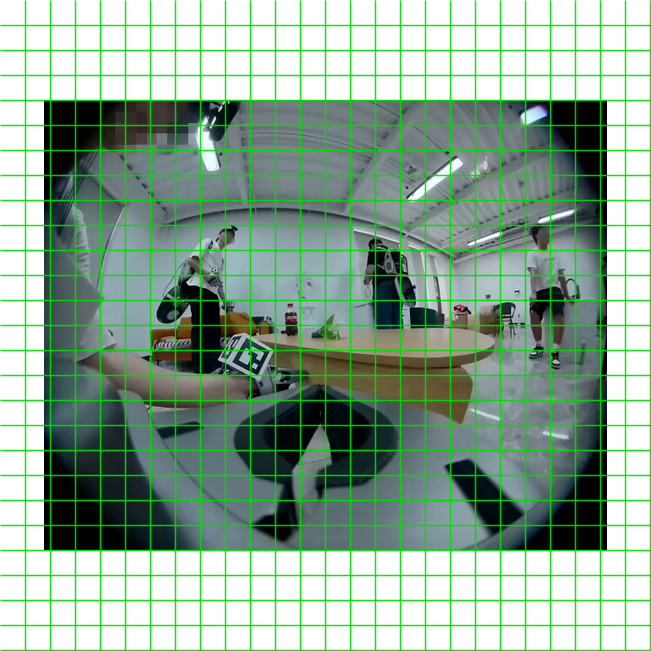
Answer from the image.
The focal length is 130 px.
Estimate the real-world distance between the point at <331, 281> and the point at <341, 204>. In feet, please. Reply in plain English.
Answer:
Going straight from the point at <331, 281> to the point at <341, 204> covers 5.9 feet.
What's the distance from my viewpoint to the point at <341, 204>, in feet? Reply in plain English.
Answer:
The camera sees the point at <341, 204> at a depth of 7.4 feet.
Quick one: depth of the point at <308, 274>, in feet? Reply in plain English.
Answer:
The distance between the lens and the point at <308, 274> is 6.5 feet.
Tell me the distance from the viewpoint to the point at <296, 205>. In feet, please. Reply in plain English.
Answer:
From the lens, the point at <296, 205> is about 6.7 feet away.
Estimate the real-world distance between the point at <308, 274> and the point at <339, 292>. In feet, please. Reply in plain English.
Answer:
The actual distance between the point at <308, 274> and the point at <339, 292> is close to 2.2 feet.
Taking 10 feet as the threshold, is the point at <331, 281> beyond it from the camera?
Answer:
Nope
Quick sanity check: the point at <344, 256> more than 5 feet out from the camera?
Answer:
Yep
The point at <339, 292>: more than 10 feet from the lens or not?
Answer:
Nope
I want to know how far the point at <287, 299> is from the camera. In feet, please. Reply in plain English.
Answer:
The camera depth at the point at <287, 299> is 7.0 feet.
